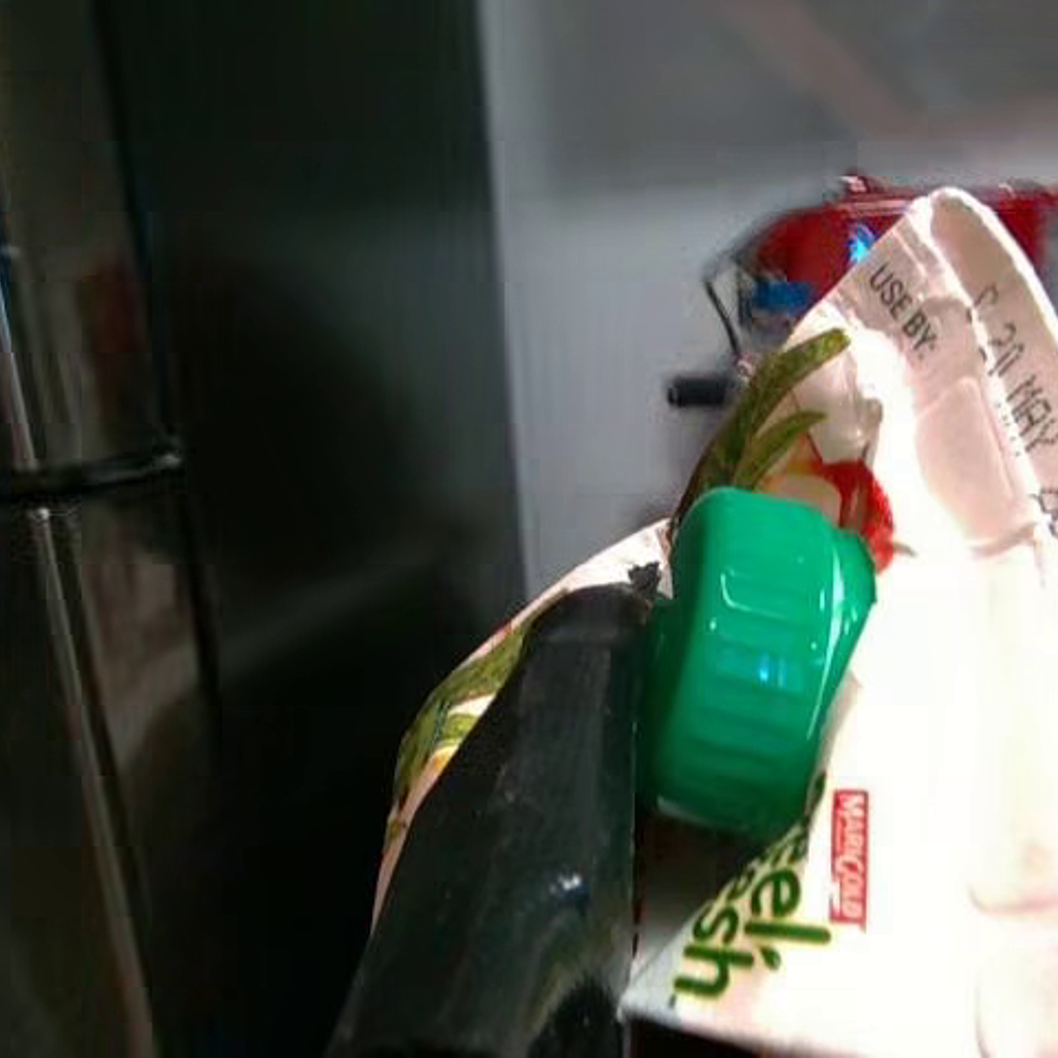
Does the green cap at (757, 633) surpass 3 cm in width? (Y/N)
N
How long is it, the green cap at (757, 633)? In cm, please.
about 2.8 cm
